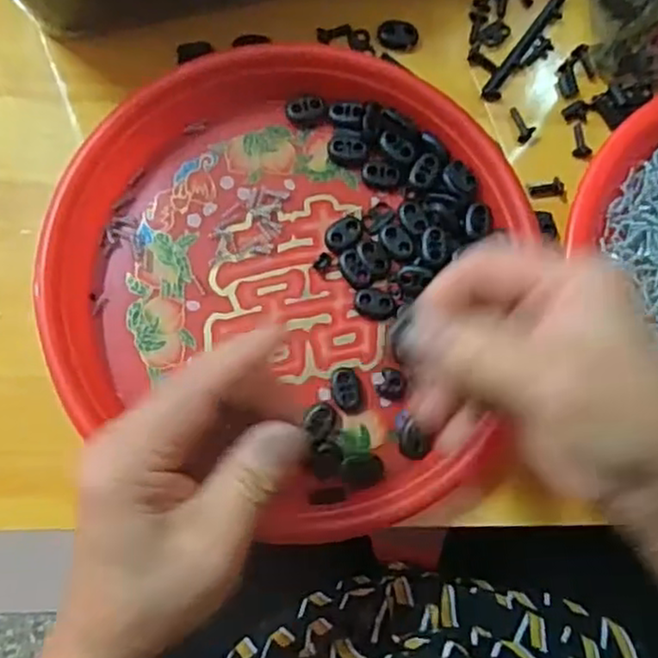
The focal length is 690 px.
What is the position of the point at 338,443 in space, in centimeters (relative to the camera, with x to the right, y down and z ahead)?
(0.5, 5.7, 34.2)

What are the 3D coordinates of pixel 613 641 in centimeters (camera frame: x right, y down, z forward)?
(15.5, 17.0, 36.3)

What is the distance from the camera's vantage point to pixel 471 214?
0.354 m

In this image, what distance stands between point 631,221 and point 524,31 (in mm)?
123

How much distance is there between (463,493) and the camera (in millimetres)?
348

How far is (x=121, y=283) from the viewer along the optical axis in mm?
350

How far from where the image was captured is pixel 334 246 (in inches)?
13.97

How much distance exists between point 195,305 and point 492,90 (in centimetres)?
20.0

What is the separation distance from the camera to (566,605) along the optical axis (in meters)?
0.381

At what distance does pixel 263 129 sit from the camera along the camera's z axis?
1.212ft

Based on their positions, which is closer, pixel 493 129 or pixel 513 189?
pixel 513 189

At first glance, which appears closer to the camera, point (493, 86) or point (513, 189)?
point (513, 189)

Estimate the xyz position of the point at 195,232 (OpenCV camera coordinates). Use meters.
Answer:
(-0.068, -0.049, 0.357)

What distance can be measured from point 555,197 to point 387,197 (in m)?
0.094

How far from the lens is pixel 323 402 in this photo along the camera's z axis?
0.344 metres

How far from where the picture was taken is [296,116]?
1.210 ft

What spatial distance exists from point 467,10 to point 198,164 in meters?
0.174

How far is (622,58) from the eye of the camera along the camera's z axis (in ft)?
1.228

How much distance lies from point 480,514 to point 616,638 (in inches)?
4.43

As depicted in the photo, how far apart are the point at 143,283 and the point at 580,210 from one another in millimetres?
226
